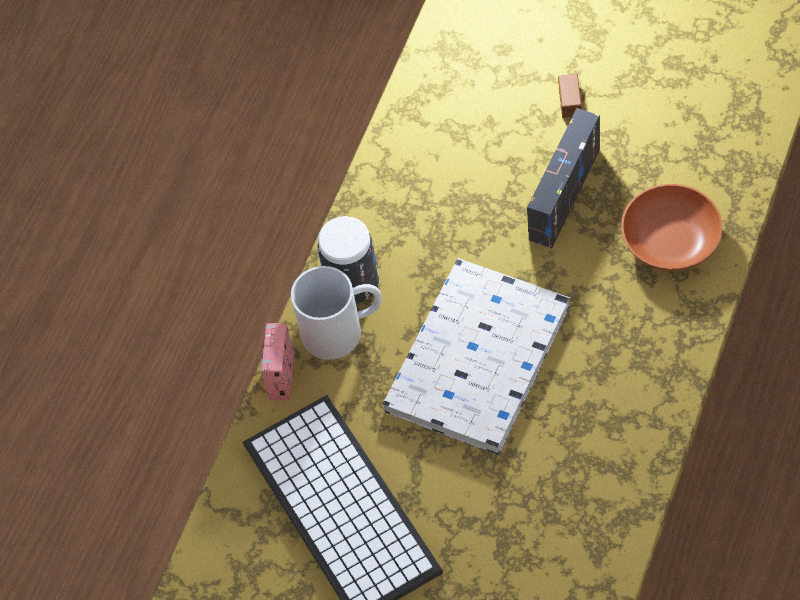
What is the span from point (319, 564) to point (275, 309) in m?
1.158

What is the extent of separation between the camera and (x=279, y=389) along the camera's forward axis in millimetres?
2802

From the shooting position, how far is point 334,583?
267.4cm

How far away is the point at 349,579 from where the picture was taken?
105.17 inches

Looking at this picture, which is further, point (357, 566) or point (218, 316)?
point (218, 316)

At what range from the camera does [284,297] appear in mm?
3807

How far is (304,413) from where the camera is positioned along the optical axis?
2.797 m

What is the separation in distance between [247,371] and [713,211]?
1130 mm

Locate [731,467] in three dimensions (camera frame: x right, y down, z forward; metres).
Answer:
(0.564, 0.285, 3.564)

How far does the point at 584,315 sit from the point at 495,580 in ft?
1.328

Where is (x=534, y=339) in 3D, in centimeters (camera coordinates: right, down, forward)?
(18.1, 5.3, 281.8)

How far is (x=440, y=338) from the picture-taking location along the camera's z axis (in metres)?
2.831

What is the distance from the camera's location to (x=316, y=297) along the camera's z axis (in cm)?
286.0

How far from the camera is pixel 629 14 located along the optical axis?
10.196 ft

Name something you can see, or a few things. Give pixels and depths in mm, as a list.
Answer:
- mug [329,311]: 2888 mm
- book [477,356]: 2812 mm

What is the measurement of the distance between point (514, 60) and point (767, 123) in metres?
0.381

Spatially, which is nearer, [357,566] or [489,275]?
[357,566]

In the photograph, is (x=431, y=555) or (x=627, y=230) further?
(x=627, y=230)
